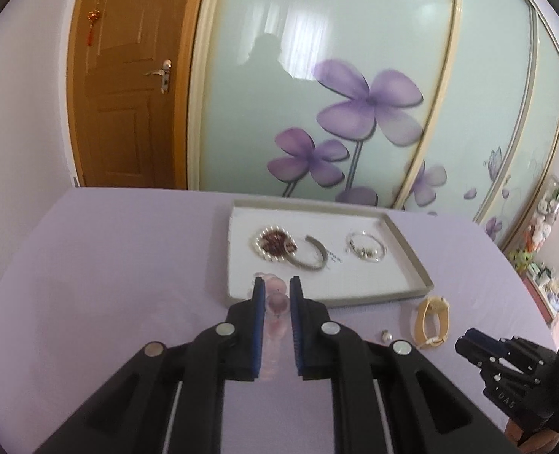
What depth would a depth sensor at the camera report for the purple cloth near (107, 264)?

0.254 m

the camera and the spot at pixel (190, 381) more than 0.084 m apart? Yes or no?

no

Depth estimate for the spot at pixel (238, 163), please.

0.747 m

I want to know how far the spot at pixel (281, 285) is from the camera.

0.125 m

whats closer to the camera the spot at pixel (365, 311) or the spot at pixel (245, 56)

the spot at pixel (365, 311)

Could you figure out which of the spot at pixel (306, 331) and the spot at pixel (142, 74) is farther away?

the spot at pixel (142, 74)

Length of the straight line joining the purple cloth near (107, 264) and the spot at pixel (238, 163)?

0.566 m

